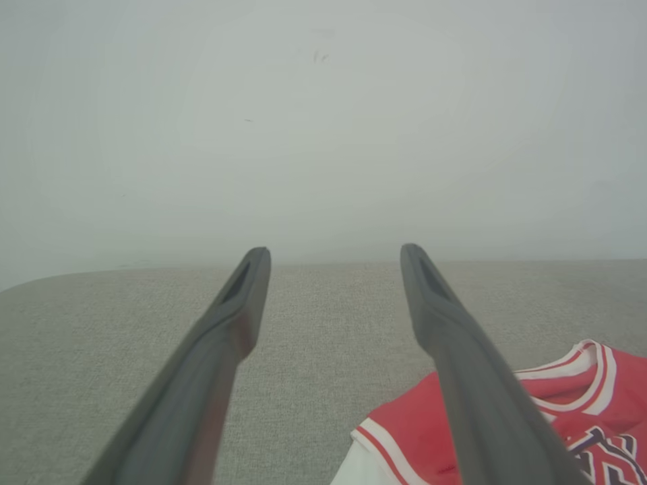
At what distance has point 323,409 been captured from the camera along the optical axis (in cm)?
25.2

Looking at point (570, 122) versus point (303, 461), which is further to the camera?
point (570, 122)

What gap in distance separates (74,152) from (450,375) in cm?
63.4

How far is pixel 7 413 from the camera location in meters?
0.258

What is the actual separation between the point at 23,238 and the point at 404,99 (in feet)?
2.239

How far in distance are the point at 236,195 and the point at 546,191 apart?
56.0cm

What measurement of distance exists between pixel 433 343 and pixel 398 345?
0.803ft

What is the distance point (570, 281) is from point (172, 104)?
608 mm

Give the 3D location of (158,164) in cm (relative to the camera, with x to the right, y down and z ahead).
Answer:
(-25.8, -12.3, 53.4)

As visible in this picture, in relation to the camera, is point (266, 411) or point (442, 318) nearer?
point (442, 318)

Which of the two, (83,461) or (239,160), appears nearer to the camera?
(83,461)

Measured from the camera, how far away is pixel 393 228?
598mm

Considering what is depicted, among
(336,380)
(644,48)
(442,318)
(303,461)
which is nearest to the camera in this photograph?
(442,318)

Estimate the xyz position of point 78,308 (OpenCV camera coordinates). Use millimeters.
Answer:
(-265, 71, 374)

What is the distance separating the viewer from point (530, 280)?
0.407 meters

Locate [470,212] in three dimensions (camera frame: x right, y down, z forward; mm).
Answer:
(271, -56, 590)

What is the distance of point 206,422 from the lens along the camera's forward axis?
0.064 meters

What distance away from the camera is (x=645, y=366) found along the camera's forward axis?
25.9cm

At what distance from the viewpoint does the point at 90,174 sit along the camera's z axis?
21.22 inches

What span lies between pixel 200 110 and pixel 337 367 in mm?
419

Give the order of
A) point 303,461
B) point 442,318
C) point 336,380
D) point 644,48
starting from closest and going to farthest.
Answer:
1. point 442,318
2. point 303,461
3. point 336,380
4. point 644,48

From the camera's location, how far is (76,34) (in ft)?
1.469

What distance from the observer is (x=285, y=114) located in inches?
19.79
